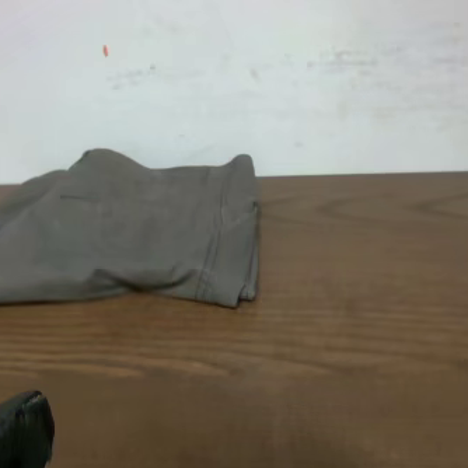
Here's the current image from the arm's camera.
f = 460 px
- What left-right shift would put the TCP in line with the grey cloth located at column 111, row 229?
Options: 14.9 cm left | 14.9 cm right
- 14.9 cm left
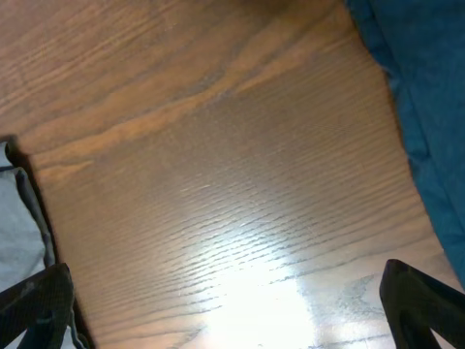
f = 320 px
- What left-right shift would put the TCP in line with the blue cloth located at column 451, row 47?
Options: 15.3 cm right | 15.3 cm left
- 15.3 cm right
